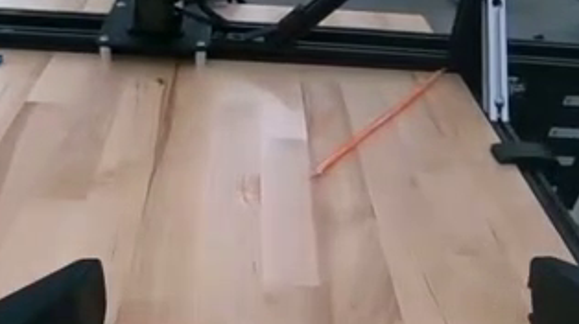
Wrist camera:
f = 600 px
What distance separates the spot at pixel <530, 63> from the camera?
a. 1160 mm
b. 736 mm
b
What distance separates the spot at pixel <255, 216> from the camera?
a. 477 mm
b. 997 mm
a
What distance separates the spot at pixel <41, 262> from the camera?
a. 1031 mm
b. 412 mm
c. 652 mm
b
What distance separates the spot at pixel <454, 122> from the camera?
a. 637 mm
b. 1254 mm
a
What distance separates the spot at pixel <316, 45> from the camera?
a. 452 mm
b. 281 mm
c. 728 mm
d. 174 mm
c
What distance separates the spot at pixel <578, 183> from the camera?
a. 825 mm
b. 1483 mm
a
